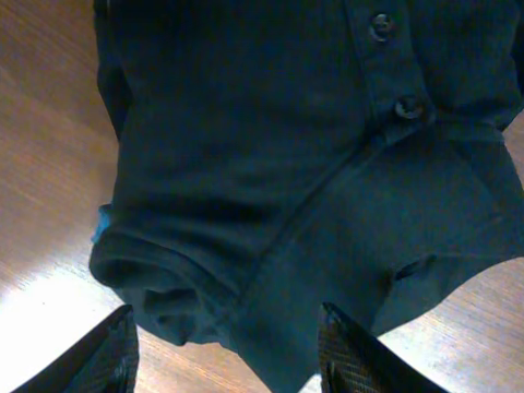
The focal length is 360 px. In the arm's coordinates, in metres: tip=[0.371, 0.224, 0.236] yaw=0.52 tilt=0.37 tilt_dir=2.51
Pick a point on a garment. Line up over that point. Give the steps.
Garment: at (318, 183)
Going straight down, the gripper lands at: (254, 246)
Gap right in the image ≈ 0.030 m
Gap up in the image ≈ 0.031 m
Image right, in the arm's axes = (cos(yaw), sin(yaw)) = (cos(0.52), sin(0.52)) = (0.868, 0.497)
Image up, in the arm's axes = (-sin(yaw), cos(yaw)) = (-0.497, 0.868)
Move = gap right × image right + gap up × image up = 0.030 × (0.868, 0.497) + 0.031 × (-0.497, 0.868) = (0.011, 0.042) m
Goal = tip + move = (0.371, 0.224) + (0.011, 0.042) = (0.382, 0.266) m
Length of the move = √(0.011² + 0.042²) = 0.043 m
Already lined up (within 0.02 m)? 0.043 ≥ 0.02, so no
